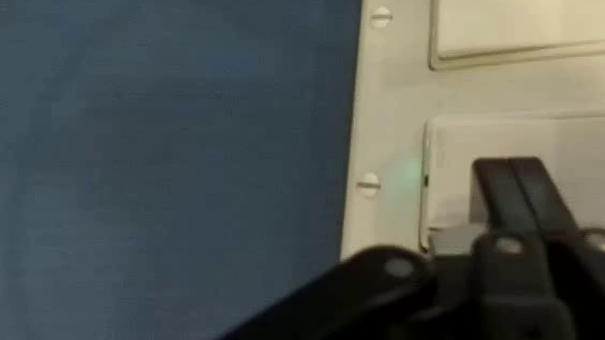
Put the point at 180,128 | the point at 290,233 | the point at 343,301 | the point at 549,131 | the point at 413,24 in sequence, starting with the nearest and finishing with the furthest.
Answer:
the point at 343,301, the point at 549,131, the point at 413,24, the point at 290,233, the point at 180,128

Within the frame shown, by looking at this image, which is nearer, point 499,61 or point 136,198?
point 499,61

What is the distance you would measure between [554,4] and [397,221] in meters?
0.06

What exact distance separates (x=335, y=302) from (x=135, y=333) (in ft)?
0.47

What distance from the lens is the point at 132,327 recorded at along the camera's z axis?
0.24 meters

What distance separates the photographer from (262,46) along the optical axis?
0.24 meters

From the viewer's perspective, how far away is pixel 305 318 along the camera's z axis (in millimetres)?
108

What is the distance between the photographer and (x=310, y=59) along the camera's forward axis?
225 mm

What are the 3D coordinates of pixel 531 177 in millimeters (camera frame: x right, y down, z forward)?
(45, 2, 151)

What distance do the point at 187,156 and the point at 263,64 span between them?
0.04m

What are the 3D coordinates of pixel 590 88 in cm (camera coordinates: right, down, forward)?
(6.4, -1.8, 16.9)

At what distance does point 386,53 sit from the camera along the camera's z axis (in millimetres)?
199

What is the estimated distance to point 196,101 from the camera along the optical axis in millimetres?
245

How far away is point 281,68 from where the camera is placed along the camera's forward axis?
230 millimetres

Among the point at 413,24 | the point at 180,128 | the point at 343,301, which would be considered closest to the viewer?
the point at 343,301

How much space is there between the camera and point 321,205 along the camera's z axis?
214 millimetres

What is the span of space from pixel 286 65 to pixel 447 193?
0.235 ft

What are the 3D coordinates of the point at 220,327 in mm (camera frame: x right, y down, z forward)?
(-22, 44, 224)

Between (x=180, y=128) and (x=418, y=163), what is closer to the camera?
(x=418, y=163)

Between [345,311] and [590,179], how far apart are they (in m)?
0.08

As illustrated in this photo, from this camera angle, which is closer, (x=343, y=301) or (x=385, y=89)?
(x=343, y=301)

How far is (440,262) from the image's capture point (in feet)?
0.43

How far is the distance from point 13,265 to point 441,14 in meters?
0.17
